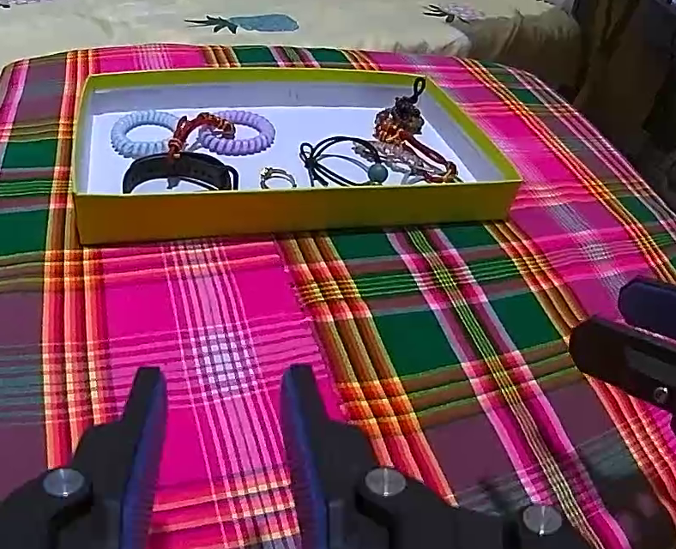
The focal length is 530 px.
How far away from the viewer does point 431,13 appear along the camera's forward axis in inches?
37.26

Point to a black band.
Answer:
(182, 175)

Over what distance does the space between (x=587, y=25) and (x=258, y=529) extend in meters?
1.423

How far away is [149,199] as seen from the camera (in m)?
0.249

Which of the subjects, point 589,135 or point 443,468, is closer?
point 443,468

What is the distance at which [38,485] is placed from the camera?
0.069 m

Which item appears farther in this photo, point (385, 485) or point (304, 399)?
point (304, 399)

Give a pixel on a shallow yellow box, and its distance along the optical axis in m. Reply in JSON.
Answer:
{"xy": [298, 214], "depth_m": 0.288}

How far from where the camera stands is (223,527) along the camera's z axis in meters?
0.177

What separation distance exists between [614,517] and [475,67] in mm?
483

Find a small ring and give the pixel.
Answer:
[278, 174]

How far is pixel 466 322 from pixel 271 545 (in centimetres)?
15.5

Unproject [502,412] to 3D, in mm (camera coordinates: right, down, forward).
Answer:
(82, 66, 244)

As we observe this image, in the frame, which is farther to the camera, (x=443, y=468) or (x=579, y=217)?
(x=579, y=217)

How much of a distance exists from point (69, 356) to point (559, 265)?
0.298m

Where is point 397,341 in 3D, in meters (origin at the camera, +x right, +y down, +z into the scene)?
(0.030, 0.033, 0.260)

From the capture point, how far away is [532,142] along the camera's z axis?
1.491 feet

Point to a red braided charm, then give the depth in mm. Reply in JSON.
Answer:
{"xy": [405, 123], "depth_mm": 398}

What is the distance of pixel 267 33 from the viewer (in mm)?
700

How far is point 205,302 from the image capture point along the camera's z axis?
0.249 meters

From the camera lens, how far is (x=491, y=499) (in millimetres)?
209
